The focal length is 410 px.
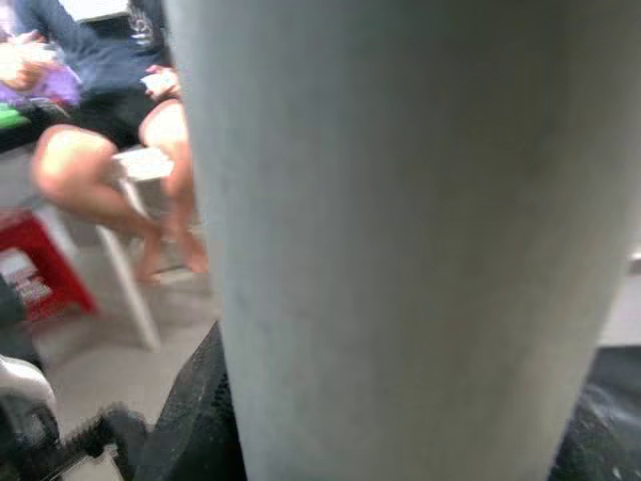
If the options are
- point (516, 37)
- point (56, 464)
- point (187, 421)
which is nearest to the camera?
point (516, 37)

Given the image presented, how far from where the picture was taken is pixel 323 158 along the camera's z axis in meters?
0.044

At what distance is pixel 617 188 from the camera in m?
0.045

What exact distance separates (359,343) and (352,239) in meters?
0.014

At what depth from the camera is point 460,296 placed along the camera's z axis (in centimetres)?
4.8

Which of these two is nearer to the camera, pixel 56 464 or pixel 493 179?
pixel 493 179

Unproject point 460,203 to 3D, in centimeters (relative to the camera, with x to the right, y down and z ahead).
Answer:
(1.5, -0.4, 4.4)

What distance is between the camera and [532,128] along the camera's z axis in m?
0.041

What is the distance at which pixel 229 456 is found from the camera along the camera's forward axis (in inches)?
2.42

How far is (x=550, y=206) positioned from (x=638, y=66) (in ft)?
0.057

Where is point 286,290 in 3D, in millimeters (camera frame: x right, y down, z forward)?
(-4, 7, 51)

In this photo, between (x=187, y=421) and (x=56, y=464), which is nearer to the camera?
(x=187, y=421)

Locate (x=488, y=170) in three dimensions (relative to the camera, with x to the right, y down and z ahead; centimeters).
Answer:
(1.8, -0.7, 4.2)

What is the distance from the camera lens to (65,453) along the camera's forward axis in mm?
196

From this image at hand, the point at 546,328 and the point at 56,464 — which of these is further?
the point at 56,464

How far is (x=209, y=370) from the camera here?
0.065m

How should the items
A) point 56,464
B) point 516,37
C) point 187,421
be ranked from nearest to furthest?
point 516,37 < point 187,421 < point 56,464

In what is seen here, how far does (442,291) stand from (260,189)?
24 mm

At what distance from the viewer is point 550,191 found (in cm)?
4.3

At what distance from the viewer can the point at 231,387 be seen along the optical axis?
0.208 ft

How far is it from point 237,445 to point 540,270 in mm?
51
